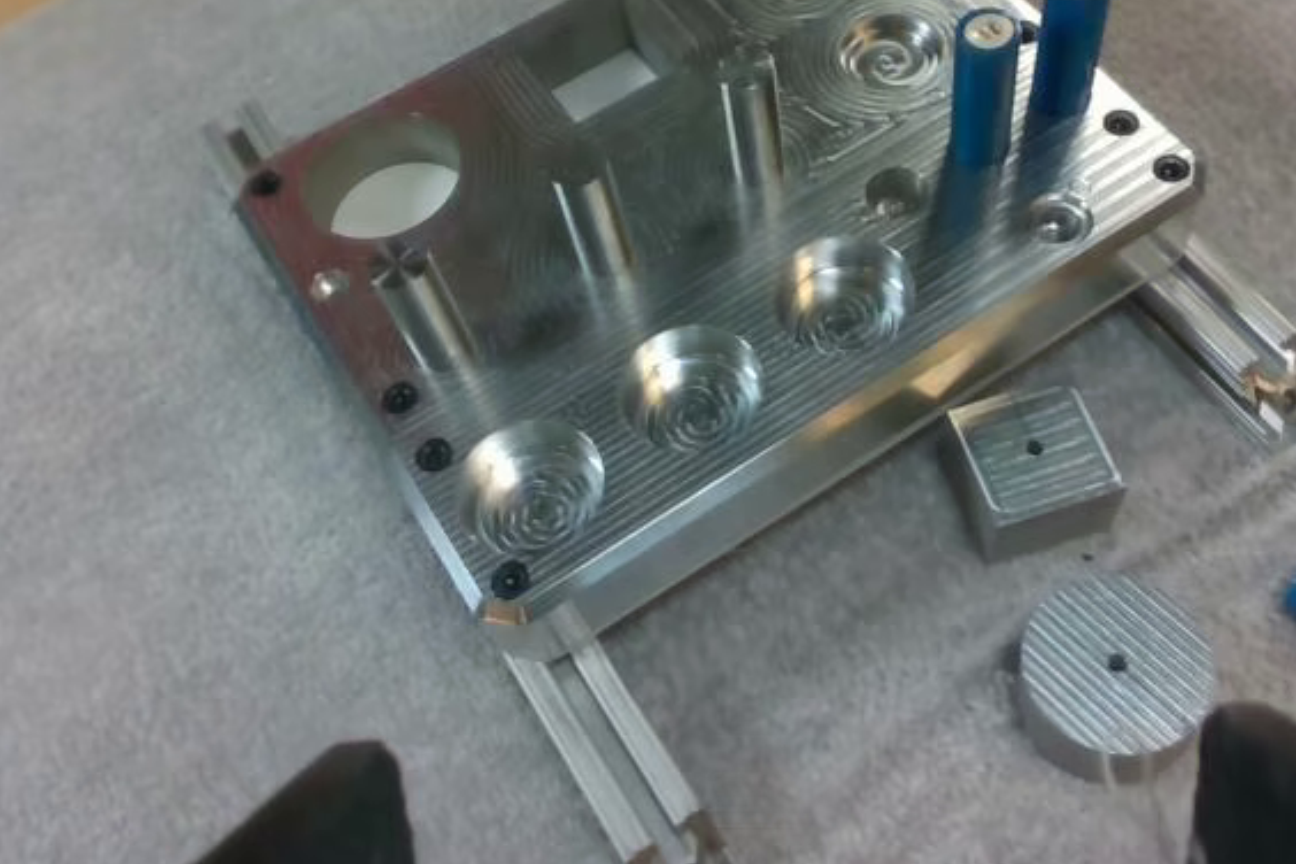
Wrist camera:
Do you know how wide the grey disc is? (Unit: cm) Tell me briefly.
Answer:
It measures about 4.9 centimeters.
For a 3 centimeters opening, is the metal fixture located at (1035,481) narrow enough?
Answer:
no
